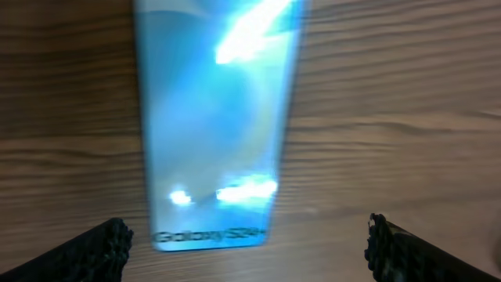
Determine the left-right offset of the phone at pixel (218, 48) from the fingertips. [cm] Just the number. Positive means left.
1.5

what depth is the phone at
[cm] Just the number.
12.0

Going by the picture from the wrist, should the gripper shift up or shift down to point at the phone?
up

